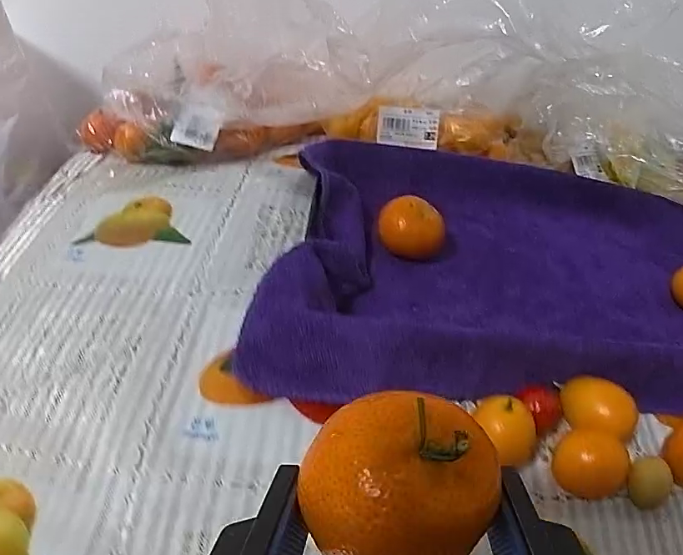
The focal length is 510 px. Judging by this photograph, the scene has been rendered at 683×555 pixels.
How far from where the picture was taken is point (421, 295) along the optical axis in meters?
0.299

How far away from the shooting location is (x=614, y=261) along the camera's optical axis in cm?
35.4

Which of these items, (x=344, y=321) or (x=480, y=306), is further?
(x=480, y=306)

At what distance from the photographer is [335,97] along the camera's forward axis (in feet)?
1.155

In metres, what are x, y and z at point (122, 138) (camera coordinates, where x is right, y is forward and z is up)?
(-0.191, 0.408, 0.124)

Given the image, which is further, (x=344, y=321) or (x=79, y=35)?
(x=79, y=35)

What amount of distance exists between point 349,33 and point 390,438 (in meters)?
0.315

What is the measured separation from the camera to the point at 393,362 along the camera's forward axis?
0.228 m

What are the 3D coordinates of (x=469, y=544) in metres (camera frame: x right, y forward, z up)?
(0.024, 0.088, -0.052)

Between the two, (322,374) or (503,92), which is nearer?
(322,374)

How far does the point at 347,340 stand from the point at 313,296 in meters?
0.031

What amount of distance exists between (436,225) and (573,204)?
0.512 ft

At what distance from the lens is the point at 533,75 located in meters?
0.401

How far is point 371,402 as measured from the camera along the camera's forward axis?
4.06 inches

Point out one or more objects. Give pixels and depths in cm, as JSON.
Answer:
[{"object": "table", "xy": [89, 371], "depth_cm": 24.2}, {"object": "stemmed mandarin", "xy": [399, 488], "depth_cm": 8.6}]

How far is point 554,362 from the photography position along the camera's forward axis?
9.08 inches

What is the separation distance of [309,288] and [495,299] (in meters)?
0.122

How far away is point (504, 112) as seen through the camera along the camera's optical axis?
43.4 centimetres
